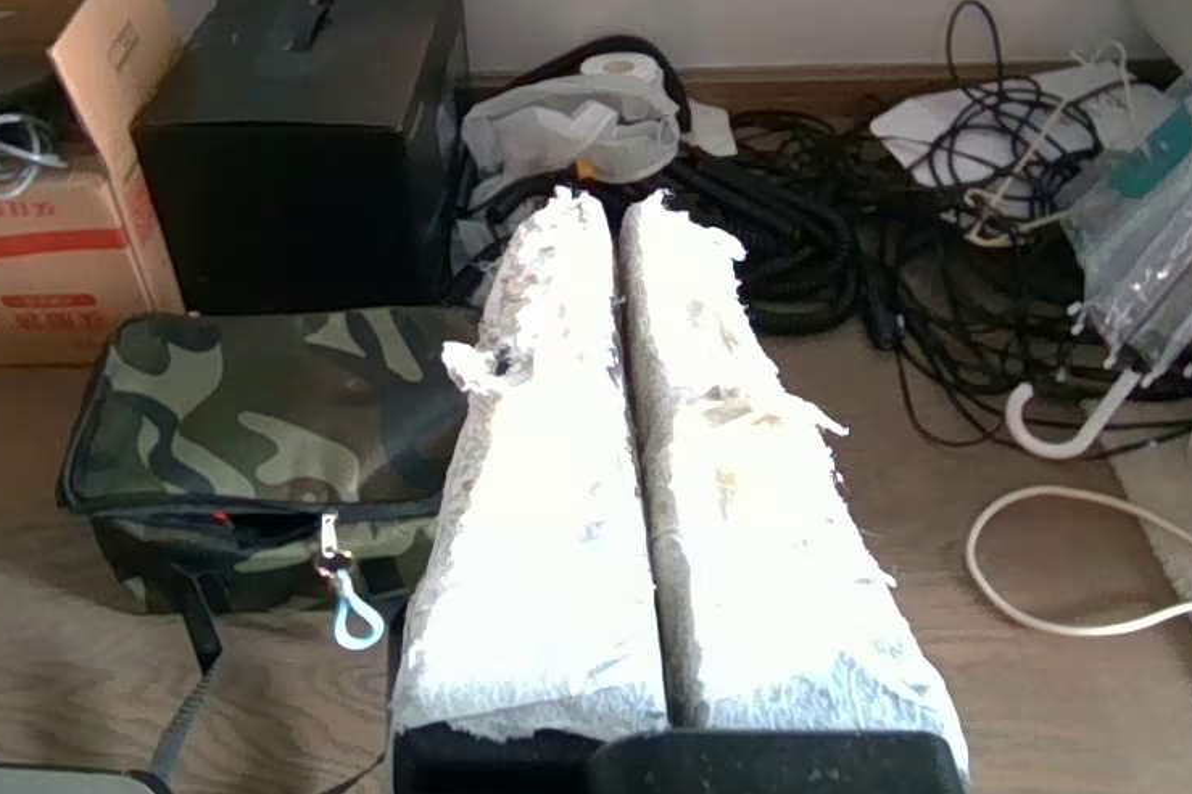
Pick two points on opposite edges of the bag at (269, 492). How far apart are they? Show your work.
Real span ~ 23.0 cm
Edges: (264, 316), (273, 609)
Span in the image = sqrt((273 - 264)**2 + (609 - 316)**2) = 293 px
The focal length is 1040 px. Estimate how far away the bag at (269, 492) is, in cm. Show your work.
Distance from the camera = focal length * real span / span in the image = 1040 * 23.0 / 293 = 81.6 cm
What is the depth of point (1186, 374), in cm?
89.0
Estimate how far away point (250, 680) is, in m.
0.817
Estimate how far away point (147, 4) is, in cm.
103.3
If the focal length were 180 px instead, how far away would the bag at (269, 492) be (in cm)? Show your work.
Distance from the camera = focal length * real span / span in the image = 180 * 23.0 / 293 = 14.1 cm
